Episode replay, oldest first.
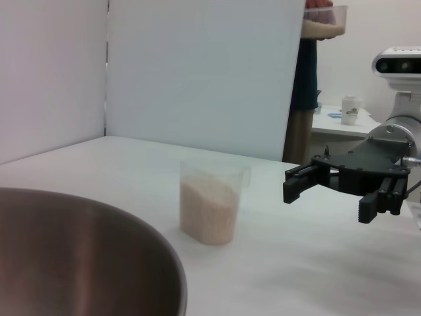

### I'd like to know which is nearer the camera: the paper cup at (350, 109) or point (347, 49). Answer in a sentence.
Of the paper cup at (350, 109) and point (347, 49), the shallower in depth is the paper cup at (350, 109).

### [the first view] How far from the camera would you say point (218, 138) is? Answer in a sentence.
From the look of it, point (218, 138) is 84.3 centimeters from the camera.

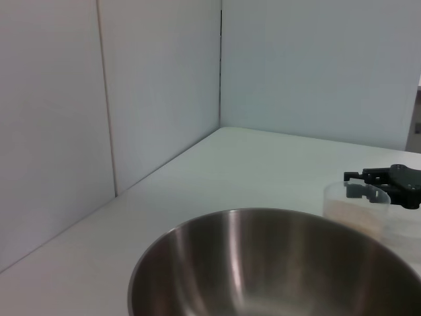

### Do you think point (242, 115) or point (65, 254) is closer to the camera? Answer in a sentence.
When point (242, 115) and point (65, 254) are compared by distance to the camera, the closer is point (65, 254).

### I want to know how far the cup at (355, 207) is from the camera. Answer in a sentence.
The camera sees the cup at (355, 207) at a depth of 45.3 centimeters.

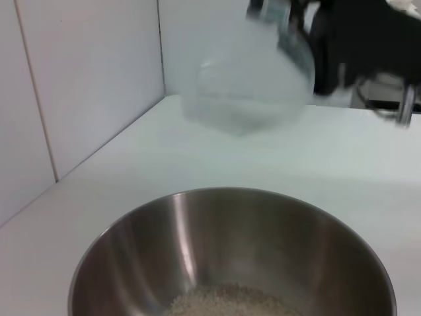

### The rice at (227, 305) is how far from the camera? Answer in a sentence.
Measured from the camera, the rice at (227, 305) is 37.4 centimeters away.

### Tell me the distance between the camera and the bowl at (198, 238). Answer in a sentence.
Along the camera's viewing axis, the bowl at (198, 238) is 40.1 centimeters out.

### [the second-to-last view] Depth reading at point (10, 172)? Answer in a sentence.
Point (10, 172) lies at roughly 44.4 centimeters from the camera.

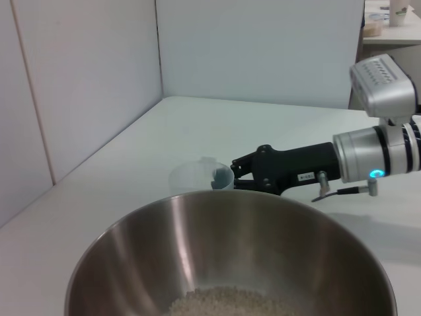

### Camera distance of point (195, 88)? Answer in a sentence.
Measured from the camera, point (195, 88) is 88.5 centimeters away.

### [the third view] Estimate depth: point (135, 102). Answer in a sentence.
Looking through the camera, point (135, 102) is about 78.2 centimeters away.

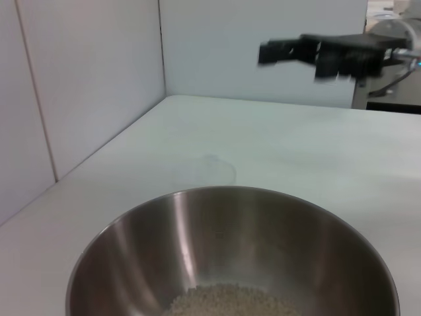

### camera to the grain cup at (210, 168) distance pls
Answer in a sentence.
The grain cup at (210, 168) is at a depth of 60.6 centimeters.

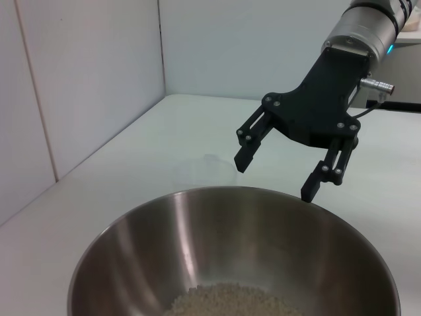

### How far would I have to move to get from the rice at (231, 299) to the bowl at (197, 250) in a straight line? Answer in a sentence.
Measured point to point, the rice at (231, 299) and the bowl at (197, 250) are 5.6 centimeters apart.

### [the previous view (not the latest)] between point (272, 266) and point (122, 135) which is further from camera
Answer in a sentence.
In terms of distance to the camera, between point (272, 266) and point (122, 135) the larger belongs to point (122, 135).

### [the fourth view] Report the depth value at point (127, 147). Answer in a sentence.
From the lens, point (127, 147) is about 68.4 centimeters away.

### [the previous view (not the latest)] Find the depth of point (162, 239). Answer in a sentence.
Relative to the camera, point (162, 239) sits at a depth of 38.1 centimeters.

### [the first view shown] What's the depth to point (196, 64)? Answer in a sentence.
The distance from the camera to point (196, 64) is 81.7 centimeters.

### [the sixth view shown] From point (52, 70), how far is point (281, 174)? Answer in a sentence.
Measured point to point, point (52, 70) and point (281, 174) are 34.6 centimeters apart.

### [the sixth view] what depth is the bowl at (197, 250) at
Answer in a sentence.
The depth of the bowl at (197, 250) is 39.7 centimeters.

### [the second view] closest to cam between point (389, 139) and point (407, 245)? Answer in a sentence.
Comparing point (389, 139) and point (407, 245), the smaller distance from the camera belongs to point (407, 245).

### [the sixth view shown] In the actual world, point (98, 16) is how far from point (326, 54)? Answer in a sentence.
The distance of point (98, 16) from point (326, 54) is about 39.2 centimeters.

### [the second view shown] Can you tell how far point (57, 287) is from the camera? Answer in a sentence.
The distance between the lens and point (57, 287) is 43.4 centimeters.

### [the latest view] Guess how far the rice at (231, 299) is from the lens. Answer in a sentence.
The rice at (231, 299) lies at roughly 37.6 centimeters from the camera.

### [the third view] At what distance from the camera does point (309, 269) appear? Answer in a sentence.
Point (309, 269) lies at roughly 37.4 centimeters from the camera.

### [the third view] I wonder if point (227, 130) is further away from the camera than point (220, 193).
yes

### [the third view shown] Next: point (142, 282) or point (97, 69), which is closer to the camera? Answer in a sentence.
In the comparison between point (142, 282) and point (97, 69), the closer to the camera is point (142, 282).

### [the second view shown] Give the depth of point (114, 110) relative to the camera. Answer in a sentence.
The distance from the camera to point (114, 110) is 58.5 centimeters.

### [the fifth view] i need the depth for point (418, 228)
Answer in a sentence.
Seen from the camera, point (418, 228) lies at a depth of 47.1 centimeters.

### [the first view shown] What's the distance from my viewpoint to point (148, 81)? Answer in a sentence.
Point (148, 81) lies at roughly 85.3 centimeters from the camera.

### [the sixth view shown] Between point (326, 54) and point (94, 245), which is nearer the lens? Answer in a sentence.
Measured from the camera, the closer of point (94, 245) and point (326, 54) is point (94, 245).

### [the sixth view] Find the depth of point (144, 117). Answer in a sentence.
Point (144, 117) sits 79.1 centimeters from the camera.

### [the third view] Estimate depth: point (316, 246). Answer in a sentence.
The estimated depth of point (316, 246) from the camera is 37.0 centimeters.

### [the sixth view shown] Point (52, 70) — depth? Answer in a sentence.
Looking through the camera, point (52, 70) is about 54.1 centimeters away.

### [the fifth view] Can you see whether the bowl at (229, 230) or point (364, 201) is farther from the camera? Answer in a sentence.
Depth comparison of the bowl at (229, 230) and point (364, 201): the farther is point (364, 201).

